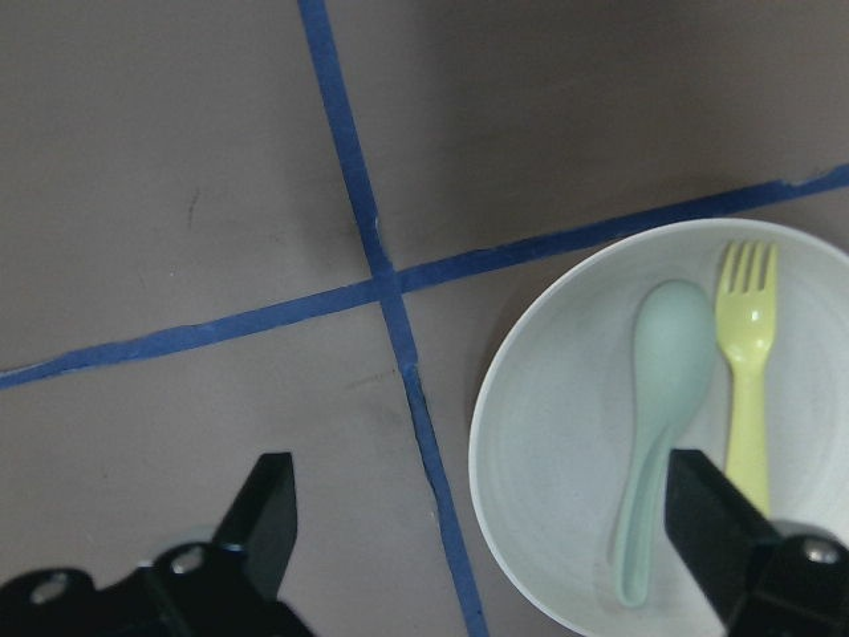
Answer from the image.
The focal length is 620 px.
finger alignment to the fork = 11.7cm right; 3.0cm up
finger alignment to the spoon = 9.0cm right; 0.9cm up
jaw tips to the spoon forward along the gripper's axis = 12.0cm
